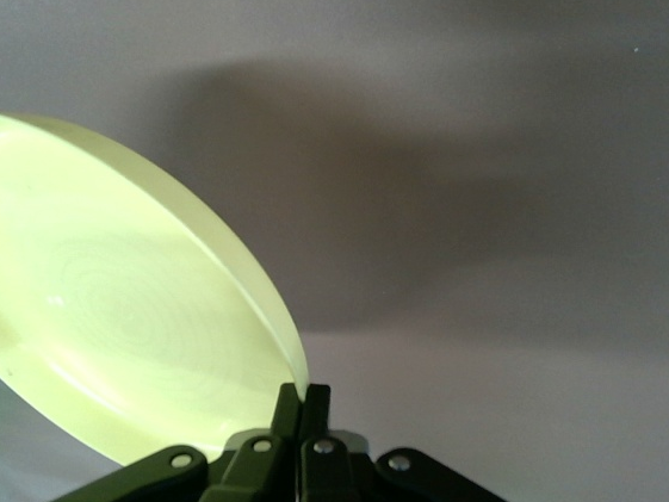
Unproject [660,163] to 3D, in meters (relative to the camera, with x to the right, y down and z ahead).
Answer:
(0.151, -0.041, 0.211)

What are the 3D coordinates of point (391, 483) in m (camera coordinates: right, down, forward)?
(0.013, 0.052, 0.104)

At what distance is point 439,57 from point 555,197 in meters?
0.092

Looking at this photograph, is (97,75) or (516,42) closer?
(516,42)

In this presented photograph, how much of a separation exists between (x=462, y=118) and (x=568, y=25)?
5.8 centimetres

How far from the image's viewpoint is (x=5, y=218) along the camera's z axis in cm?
17.3

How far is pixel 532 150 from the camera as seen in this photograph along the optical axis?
22.4 cm

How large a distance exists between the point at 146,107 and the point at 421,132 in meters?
0.164

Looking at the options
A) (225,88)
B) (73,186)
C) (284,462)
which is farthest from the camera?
(225,88)

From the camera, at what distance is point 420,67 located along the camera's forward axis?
218mm

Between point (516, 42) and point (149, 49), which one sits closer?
point (516, 42)

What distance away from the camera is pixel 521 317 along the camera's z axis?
27.9 cm

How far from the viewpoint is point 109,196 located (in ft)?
0.490

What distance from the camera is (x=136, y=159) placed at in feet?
0.429

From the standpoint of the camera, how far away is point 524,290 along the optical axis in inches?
10.55

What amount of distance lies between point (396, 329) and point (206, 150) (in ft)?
0.549

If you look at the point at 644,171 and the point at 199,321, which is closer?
the point at 199,321

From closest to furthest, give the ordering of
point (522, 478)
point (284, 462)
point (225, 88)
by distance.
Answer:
point (284, 462) → point (225, 88) → point (522, 478)

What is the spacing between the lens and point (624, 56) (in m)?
0.192

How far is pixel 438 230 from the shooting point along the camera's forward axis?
26.3 cm

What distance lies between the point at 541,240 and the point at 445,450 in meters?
0.204

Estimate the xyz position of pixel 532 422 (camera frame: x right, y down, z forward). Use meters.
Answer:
(0.139, 0.121, 0.324)

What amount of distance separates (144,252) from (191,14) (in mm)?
144
